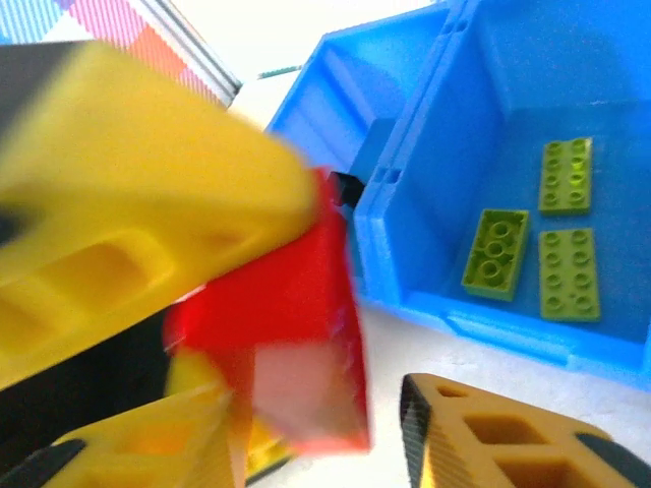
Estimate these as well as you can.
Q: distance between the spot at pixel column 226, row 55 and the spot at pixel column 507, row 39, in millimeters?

about 555 mm

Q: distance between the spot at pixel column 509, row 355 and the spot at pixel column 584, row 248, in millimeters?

about 86 mm

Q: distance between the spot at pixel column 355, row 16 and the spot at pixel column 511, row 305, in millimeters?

about 447 mm

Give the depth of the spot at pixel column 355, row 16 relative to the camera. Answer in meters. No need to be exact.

about 0.54 m

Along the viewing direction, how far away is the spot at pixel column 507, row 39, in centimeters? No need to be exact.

about 30 cm

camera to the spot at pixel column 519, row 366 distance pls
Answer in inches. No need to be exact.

about 10 in

